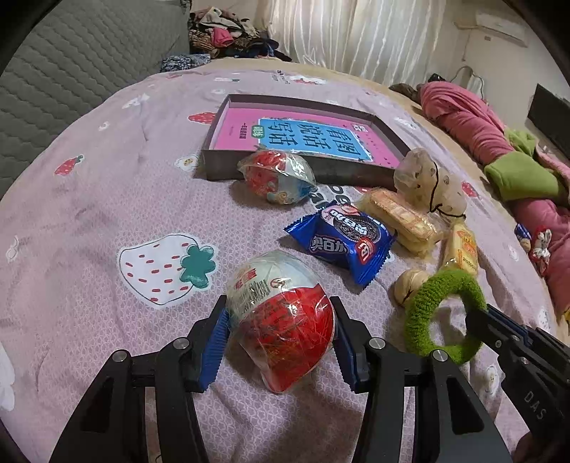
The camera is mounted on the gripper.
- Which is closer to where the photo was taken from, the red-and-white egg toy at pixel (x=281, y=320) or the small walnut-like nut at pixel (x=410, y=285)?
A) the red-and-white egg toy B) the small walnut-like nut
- A
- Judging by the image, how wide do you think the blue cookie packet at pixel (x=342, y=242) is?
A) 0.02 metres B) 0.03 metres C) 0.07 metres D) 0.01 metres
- C
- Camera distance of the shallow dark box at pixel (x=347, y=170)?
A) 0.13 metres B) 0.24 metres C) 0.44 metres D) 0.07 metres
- B
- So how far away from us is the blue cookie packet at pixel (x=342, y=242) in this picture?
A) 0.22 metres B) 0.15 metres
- B
